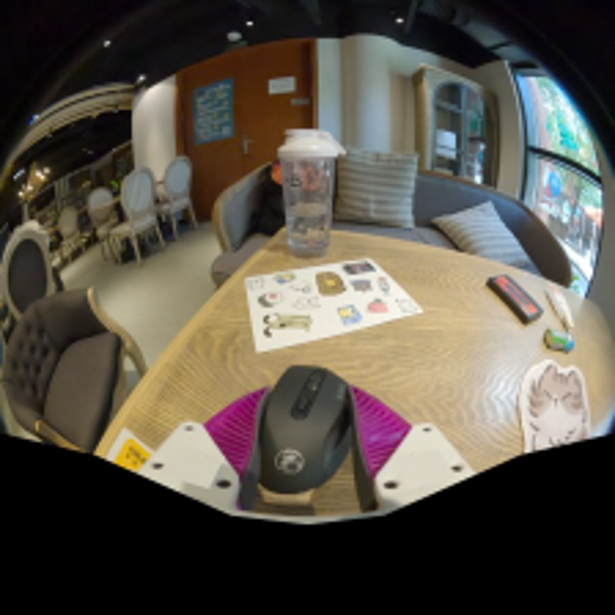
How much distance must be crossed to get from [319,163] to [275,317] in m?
0.23

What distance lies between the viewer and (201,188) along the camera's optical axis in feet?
9.46

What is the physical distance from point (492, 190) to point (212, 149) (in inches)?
123.64

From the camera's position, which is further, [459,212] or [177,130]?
[177,130]

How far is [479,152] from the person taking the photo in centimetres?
162.8

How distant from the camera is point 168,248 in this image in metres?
2.52

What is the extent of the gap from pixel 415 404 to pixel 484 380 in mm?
98

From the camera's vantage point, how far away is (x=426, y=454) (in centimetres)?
7.3

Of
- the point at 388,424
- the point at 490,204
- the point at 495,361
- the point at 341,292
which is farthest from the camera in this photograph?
the point at 490,204

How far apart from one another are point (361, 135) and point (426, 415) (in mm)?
2666

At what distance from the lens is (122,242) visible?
2.35 metres

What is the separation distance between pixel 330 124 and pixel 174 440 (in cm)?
286.5

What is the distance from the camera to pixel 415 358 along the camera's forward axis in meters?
0.24

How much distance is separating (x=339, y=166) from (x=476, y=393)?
1243mm

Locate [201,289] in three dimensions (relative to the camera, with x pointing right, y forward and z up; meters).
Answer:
(-0.843, 1.779, 0.135)

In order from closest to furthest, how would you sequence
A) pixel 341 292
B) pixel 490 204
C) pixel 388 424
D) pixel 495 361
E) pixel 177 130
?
pixel 388 424 → pixel 495 361 → pixel 341 292 → pixel 490 204 → pixel 177 130

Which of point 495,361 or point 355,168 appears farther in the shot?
point 355,168

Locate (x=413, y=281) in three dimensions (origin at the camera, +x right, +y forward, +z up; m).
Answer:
(0.170, 0.362, 0.041)

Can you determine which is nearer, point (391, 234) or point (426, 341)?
point (426, 341)

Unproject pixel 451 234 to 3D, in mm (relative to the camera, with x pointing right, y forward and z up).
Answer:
(739, 1037, 370)

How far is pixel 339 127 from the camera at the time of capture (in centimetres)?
206.8

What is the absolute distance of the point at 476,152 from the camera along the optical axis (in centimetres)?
163.9

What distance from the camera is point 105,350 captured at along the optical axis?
23.16 inches
